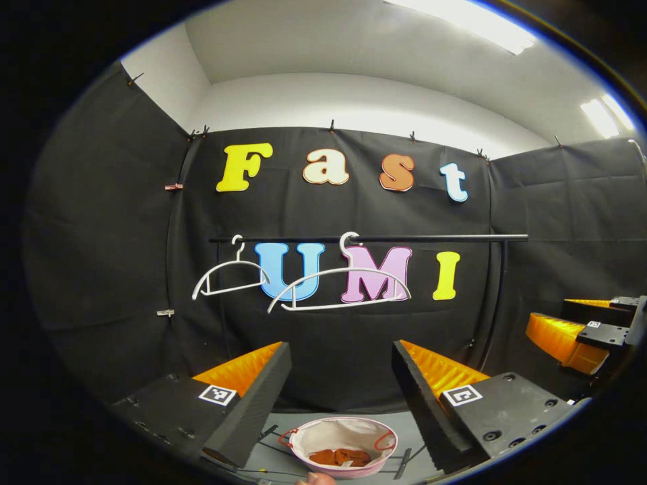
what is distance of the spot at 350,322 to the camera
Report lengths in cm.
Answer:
99.6 cm
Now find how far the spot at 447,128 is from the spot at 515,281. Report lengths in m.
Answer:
1.371 m
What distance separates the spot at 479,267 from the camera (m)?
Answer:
1.029 m
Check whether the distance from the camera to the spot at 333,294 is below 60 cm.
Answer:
no
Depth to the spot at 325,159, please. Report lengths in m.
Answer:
1.096 m
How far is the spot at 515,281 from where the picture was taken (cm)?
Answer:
79.9 cm
